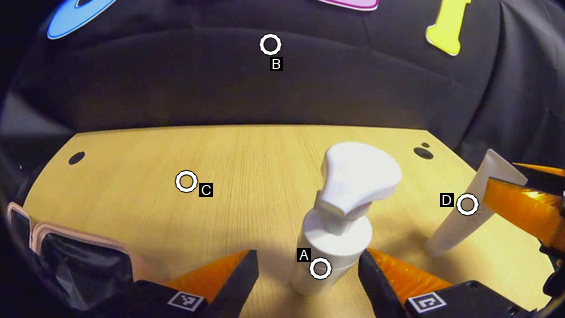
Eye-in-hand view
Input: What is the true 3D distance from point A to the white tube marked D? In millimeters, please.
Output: about 184mm
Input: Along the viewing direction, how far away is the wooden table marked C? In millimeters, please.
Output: about 339mm
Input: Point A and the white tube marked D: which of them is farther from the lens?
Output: the white tube marked D
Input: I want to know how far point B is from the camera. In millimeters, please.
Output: about 338mm
